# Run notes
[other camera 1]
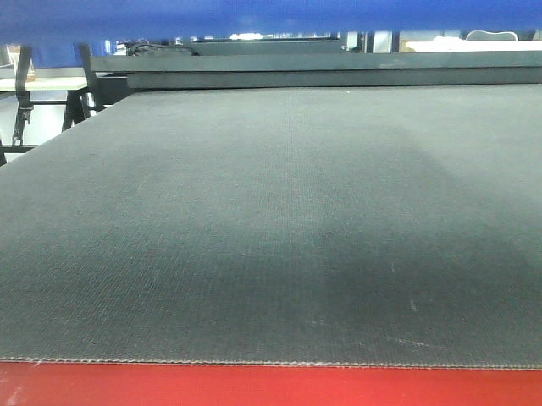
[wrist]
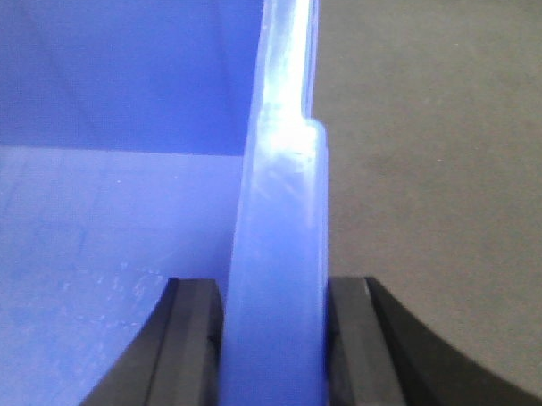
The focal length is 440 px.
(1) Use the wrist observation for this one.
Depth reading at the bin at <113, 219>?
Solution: 12.0 inches
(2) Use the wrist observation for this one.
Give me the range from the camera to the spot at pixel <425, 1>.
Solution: 30.0 inches
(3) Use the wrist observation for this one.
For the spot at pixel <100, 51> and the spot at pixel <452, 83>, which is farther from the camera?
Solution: the spot at pixel <452, 83>
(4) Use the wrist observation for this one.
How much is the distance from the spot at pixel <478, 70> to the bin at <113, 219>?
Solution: 22.7 inches
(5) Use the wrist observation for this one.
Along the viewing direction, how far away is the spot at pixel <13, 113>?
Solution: 11.8 inches
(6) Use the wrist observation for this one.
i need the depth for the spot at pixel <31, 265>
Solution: 11.5 inches
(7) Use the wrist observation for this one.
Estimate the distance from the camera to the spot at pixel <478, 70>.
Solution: 25.6 inches
